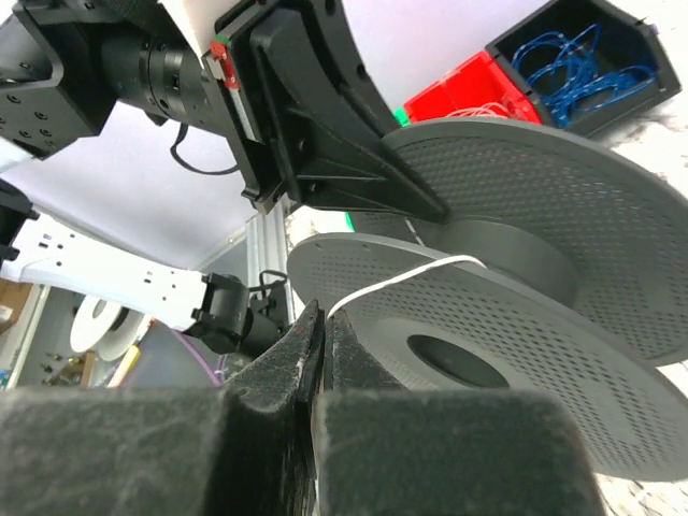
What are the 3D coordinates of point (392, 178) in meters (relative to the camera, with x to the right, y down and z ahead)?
(0.022, -0.040, 0.207)

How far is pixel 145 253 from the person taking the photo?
0.853 m

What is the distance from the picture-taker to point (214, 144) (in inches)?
27.62

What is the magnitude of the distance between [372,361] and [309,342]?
0.068 ft

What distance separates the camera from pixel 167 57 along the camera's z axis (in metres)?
0.205

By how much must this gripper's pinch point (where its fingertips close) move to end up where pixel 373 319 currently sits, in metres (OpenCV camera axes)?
(0.019, 0.009, 0.058)

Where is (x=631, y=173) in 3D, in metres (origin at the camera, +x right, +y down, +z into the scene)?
(0.106, -0.033, 0.155)

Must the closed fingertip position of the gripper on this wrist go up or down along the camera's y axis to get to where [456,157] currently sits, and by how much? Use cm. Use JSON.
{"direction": "up", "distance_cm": 6.6}

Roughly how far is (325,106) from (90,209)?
0.730 meters

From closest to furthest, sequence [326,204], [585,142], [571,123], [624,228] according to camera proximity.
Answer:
[585,142] → [624,228] → [326,204] → [571,123]

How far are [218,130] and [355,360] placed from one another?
16.8 cm

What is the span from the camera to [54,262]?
1.381 ft

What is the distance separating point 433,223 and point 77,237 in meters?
0.403

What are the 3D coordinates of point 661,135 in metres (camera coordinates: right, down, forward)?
(0.319, -0.127, 0.422)

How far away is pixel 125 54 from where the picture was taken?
0.218 metres

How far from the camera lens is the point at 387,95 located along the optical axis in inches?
26.56

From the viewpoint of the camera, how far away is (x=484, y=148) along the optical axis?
178 millimetres

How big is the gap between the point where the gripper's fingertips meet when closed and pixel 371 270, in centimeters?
2.9

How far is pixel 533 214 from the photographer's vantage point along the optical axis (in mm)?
192

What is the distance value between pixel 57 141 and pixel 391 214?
0.205 metres

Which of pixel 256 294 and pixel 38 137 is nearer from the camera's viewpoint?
pixel 38 137

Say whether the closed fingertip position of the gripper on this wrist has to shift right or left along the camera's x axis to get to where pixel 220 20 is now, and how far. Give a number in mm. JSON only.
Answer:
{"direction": "left", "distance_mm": 43}

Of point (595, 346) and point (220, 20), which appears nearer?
point (595, 346)

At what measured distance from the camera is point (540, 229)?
197 mm

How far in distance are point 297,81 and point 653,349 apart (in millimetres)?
233

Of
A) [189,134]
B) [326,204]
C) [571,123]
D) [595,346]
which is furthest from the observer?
[189,134]

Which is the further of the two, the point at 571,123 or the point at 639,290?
the point at 571,123
